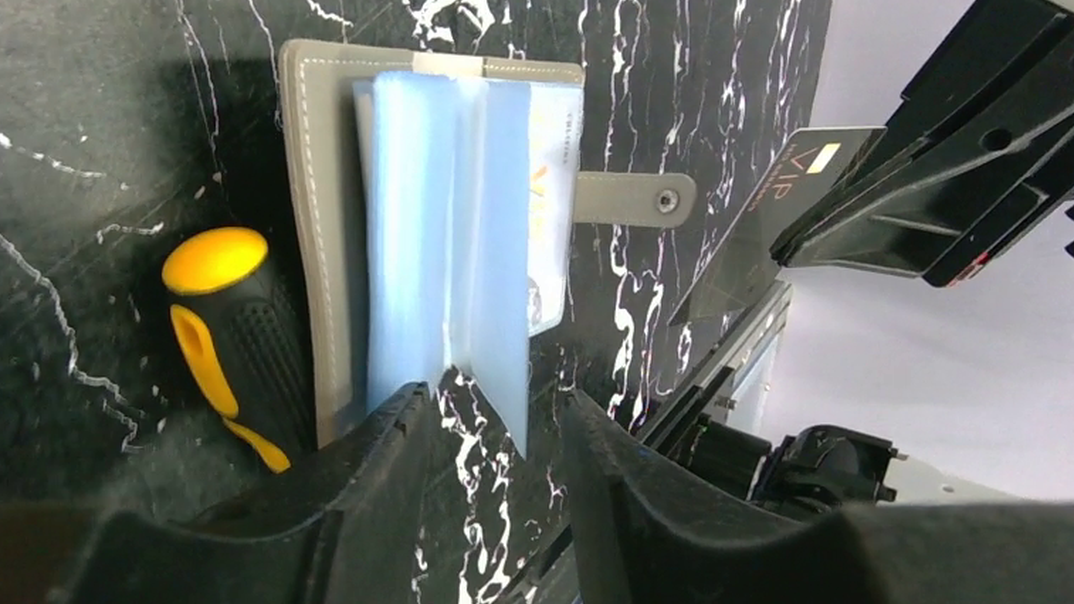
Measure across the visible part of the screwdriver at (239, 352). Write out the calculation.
Actual span: about 2.4 cm
Opposite edges: (191, 374), (299, 327)
Span in pixels = sqrt((299 - 191)^2 + (374 - 327)^2) = 118 px
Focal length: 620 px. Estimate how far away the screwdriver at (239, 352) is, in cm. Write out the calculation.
Distance = focal length * actual span / span in pixels = 620 * 2.4 / 118 = 12.6 cm
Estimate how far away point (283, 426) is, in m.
0.138
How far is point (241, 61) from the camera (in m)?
0.135
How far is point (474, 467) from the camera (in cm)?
26.2
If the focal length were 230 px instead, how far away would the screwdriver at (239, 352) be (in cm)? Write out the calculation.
Distance = focal length * actual span / span in pixels = 230 * 2.4 / 118 = 4.7 cm
